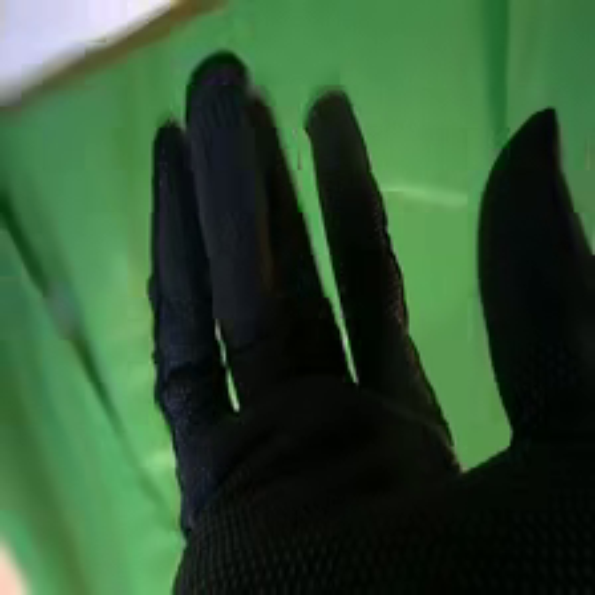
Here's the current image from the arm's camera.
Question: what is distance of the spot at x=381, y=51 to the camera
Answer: 69.1 cm.

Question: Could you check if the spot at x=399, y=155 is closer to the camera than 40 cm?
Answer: No.

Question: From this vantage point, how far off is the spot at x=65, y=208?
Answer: 69.4 cm.

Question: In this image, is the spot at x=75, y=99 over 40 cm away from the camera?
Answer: Yes.

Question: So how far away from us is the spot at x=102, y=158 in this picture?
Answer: 69.1 cm.

